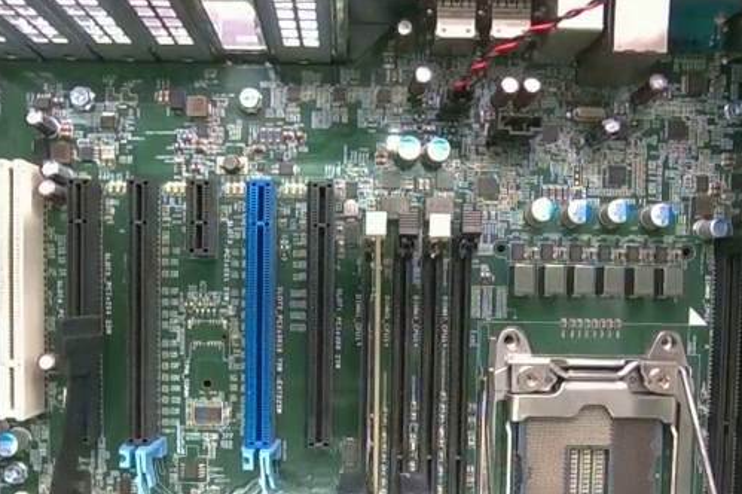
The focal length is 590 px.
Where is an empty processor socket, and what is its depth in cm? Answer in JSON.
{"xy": [592, 463], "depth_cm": 20.8}
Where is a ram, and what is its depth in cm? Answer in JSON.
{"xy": [378, 337], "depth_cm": 20.4}
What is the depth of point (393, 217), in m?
0.200
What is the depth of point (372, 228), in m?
0.187
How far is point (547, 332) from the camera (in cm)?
20.8
